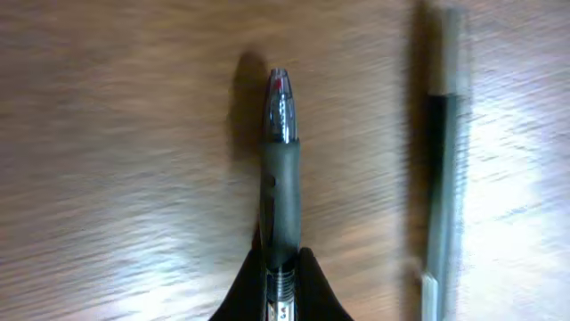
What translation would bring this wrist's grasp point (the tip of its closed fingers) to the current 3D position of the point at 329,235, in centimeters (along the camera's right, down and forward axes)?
(1.5, -0.9, 0.1)

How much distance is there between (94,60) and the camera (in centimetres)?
6.8

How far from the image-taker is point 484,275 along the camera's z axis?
113mm

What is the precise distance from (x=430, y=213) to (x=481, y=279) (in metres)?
0.045

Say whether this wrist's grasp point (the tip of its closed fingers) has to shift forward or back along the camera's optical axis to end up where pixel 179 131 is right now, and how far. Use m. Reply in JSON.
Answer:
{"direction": "back", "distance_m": 0.018}

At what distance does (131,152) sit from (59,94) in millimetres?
21

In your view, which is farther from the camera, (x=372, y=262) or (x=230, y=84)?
(x=372, y=262)

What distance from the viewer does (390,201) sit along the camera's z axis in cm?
9.4

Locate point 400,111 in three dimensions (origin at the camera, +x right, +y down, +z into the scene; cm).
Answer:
(3.2, -1.4, 8.1)

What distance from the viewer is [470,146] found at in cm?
8.8

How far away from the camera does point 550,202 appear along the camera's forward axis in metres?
0.101

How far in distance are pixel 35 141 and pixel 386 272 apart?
0.384ft

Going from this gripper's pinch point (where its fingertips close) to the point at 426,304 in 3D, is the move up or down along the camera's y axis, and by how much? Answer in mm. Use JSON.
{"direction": "down", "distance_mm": 22}

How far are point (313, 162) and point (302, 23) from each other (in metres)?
0.037

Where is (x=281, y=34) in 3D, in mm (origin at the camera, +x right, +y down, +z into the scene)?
(-1, -31, 70)

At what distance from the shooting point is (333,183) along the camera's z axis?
0.089 metres

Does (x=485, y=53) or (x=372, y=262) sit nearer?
(x=485, y=53)

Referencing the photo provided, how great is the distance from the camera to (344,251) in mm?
100

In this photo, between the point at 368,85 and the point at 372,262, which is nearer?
the point at 368,85

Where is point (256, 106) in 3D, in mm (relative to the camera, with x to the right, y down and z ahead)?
(-8, -14, 77)

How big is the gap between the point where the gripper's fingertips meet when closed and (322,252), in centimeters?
1.4

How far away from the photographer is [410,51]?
2.94 inches

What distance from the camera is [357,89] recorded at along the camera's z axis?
0.078 metres

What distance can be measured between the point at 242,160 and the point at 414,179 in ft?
0.177

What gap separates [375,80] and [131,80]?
0.062 metres
